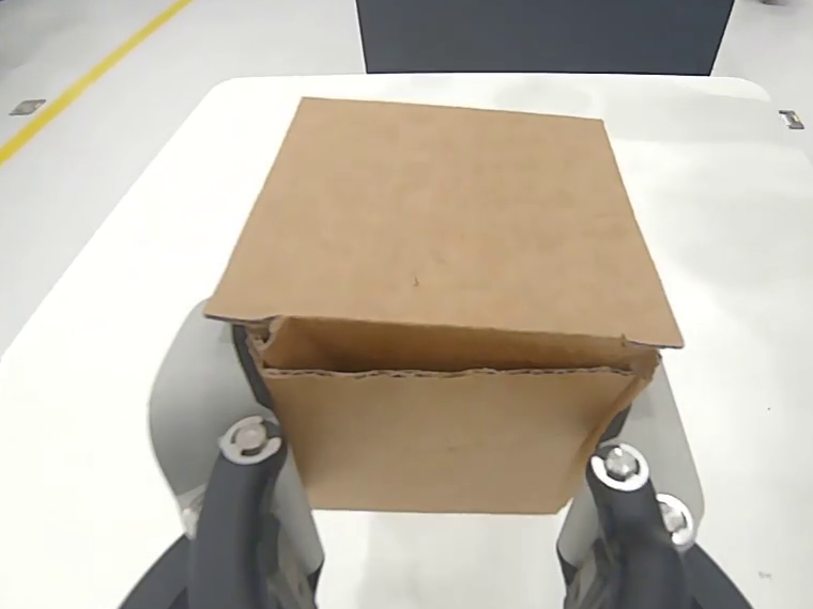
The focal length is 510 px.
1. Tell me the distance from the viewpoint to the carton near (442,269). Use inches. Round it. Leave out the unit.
4
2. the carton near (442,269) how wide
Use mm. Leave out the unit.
81
